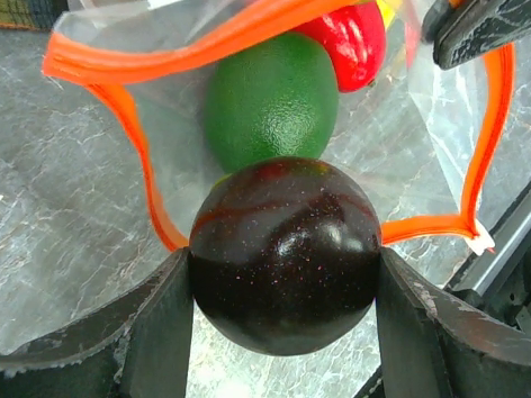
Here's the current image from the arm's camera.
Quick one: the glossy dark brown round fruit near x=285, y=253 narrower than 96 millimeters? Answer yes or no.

Yes

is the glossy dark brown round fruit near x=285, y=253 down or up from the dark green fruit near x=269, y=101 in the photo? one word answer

Down

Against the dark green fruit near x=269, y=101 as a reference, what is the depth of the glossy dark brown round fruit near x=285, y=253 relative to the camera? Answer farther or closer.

Closer

